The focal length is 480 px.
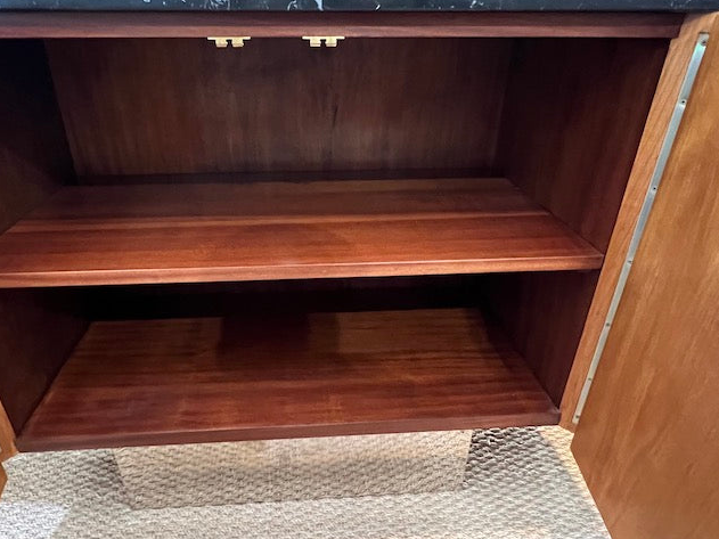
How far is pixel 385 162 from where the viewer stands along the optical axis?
889mm

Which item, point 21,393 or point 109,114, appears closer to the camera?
point 21,393

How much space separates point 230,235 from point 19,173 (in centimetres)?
34

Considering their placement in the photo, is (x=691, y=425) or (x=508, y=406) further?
(x=508, y=406)

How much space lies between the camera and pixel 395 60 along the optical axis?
804 millimetres

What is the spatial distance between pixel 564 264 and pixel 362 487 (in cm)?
51

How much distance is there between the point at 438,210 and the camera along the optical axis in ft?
2.51

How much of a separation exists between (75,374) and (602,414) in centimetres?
81

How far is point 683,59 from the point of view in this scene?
0.52m

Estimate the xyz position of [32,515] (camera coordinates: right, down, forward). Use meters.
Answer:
(-0.55, 0.41, 0.76)

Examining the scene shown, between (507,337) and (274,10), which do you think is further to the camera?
(507,337)

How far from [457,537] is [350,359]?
0.33m

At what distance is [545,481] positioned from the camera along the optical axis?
34.8 inches

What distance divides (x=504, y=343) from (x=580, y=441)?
202mm

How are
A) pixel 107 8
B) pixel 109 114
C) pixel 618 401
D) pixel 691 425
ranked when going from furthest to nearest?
pixel 109 114
pixel 618 401
pixel 691 425
pixel 107 8

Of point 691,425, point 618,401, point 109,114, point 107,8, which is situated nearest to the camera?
point 107,8

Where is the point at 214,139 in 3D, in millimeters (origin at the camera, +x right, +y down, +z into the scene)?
(-256, -226, 825)

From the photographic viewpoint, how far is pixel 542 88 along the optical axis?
750mm

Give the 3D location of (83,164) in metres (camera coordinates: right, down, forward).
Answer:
(-0.49, -0.19, 0.82)

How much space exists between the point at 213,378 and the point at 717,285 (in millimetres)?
671

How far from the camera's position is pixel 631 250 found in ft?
1.96

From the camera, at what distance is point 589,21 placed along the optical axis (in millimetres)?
514

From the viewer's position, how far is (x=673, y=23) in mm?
519
